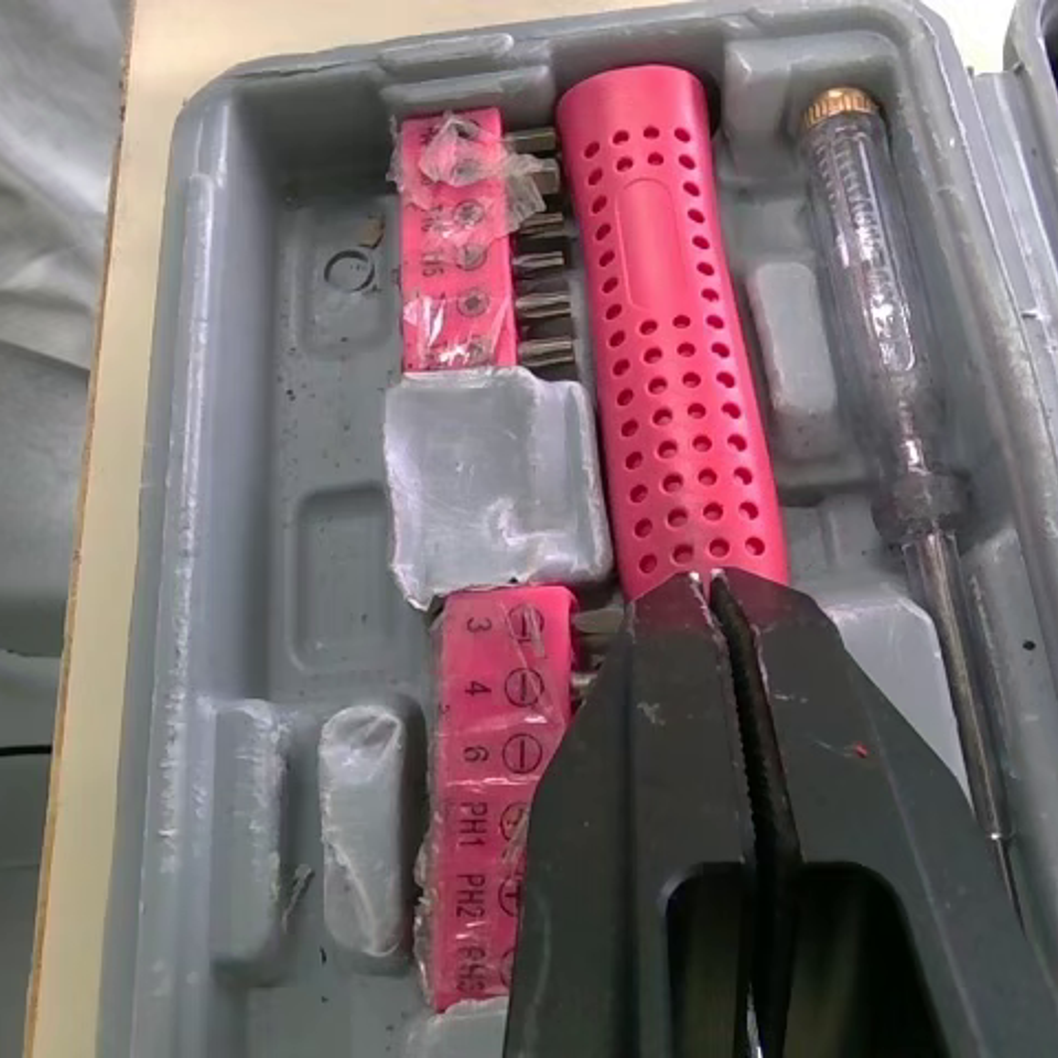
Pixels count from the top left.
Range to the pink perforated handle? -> about 109 millimeters
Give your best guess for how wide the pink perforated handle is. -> about 19 millimeters
